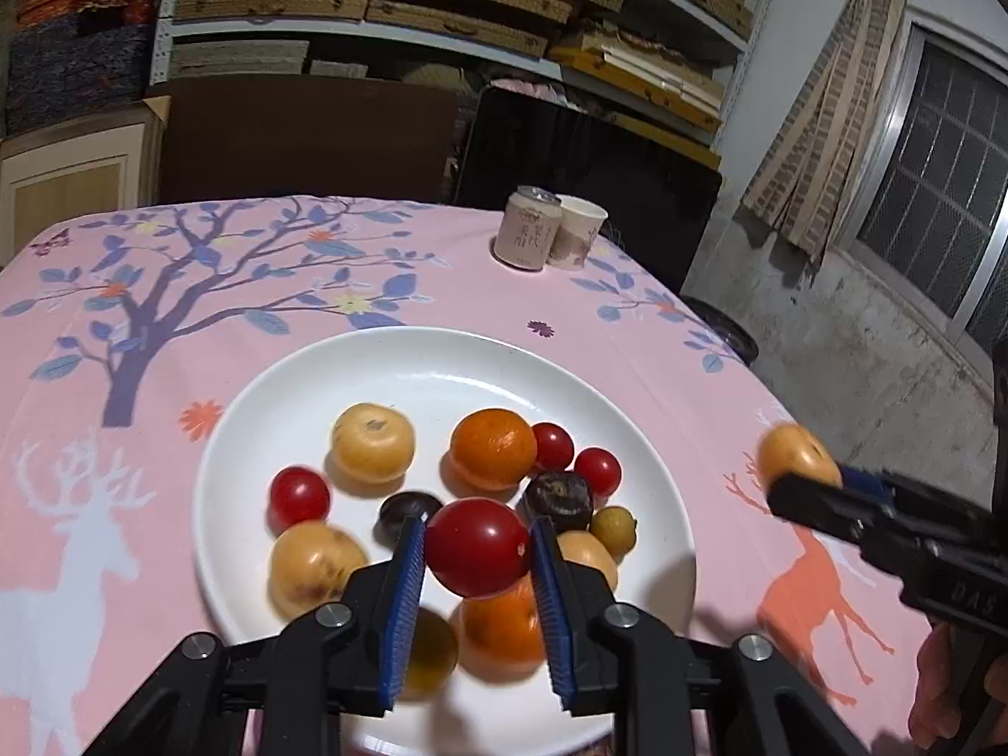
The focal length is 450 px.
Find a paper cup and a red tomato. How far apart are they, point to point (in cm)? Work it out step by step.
Paper cup: at (584, 219), depth ~ 49.1 cm
Red tomato: at (475, 541), depth ~ 11.4 cm
Difference in the image plane ~ 30.6 cm
Depth difference = 49.1 - 11.4 = 37.7 cm
Total distance = sqrt(difference in the image plane**2 + depth difference**2) = sqrt(30.6**2 + 37.7**2) = 48.6 cm
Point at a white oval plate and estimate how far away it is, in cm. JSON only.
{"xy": [435, 377], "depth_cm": 29.9}
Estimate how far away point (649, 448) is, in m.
0.271
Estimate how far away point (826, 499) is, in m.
0.121
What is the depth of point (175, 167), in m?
0.868
